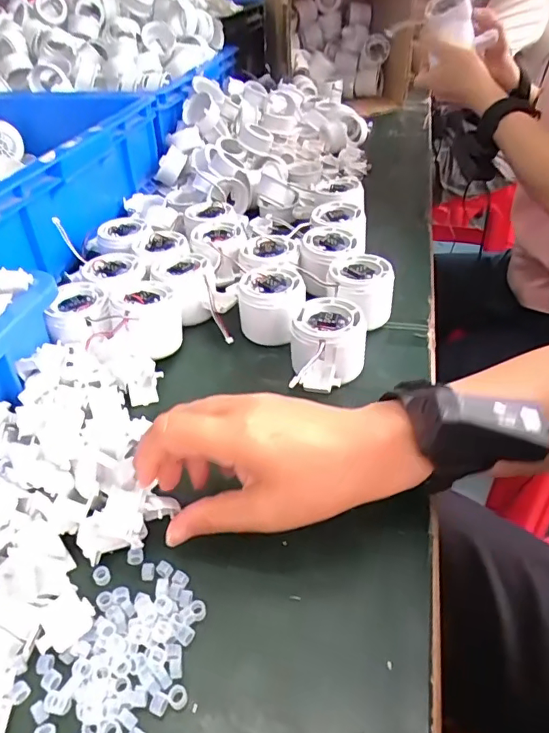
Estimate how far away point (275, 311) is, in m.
0.434
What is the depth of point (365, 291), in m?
0.445
